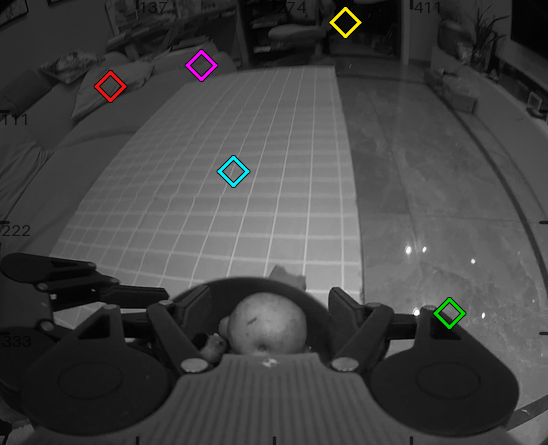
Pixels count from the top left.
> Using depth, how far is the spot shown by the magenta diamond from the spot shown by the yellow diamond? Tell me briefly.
About 277.9 centimetres.
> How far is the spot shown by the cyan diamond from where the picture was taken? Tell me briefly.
Roughly 45.2 centimetres from the viewpoint.
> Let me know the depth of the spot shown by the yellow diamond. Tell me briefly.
It's roughly 255.0 centimetres from the lens.
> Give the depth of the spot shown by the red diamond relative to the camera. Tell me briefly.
Close to 98.4 centimetres.
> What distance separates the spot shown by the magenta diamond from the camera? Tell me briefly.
Looks like 116.8 centimetres.
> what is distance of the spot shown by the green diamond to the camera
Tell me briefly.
It's roughly 59.8 centimetres from the lens.
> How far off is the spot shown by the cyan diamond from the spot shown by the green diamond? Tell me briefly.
~71.2 centimetres
